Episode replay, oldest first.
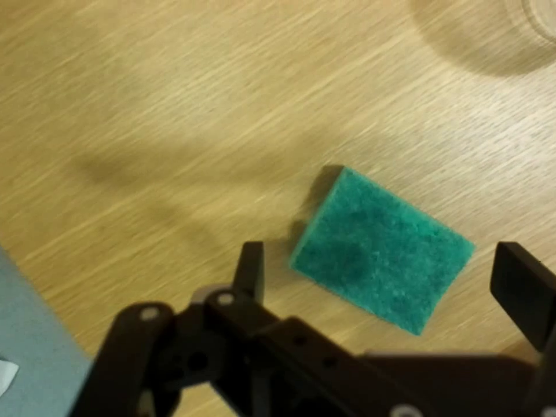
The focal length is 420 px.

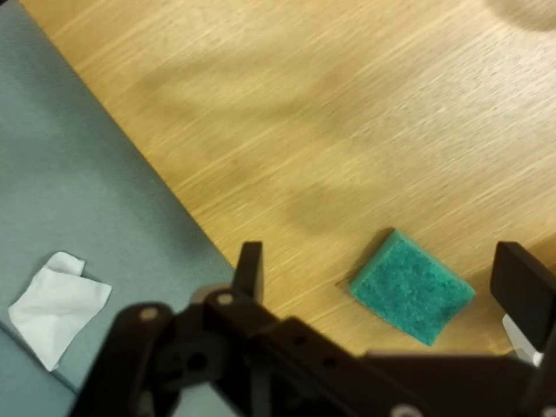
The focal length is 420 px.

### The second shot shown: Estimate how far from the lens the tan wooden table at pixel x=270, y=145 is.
Estimated at 31.0 centimetres.

